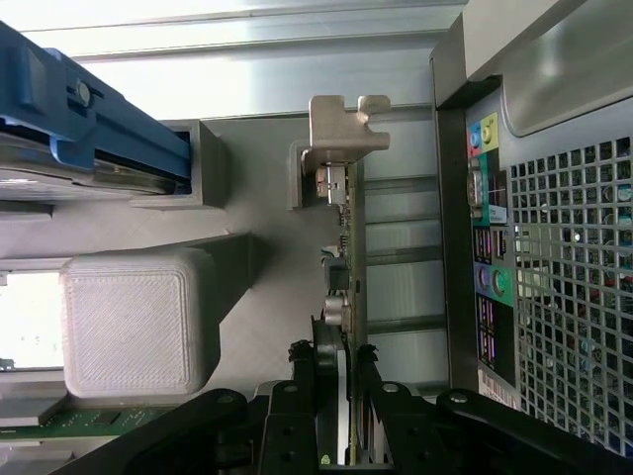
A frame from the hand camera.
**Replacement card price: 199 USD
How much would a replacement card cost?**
A replacement card costs 199 USD.

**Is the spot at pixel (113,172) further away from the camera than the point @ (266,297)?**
No.

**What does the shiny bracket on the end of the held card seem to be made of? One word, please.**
Metal

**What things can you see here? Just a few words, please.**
Black gripper, circuit card, blue plastic part, grey block, coloured ports, mesh grille

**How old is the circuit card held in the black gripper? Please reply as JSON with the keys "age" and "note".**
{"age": null, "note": "The photo can't show how old the card is."}

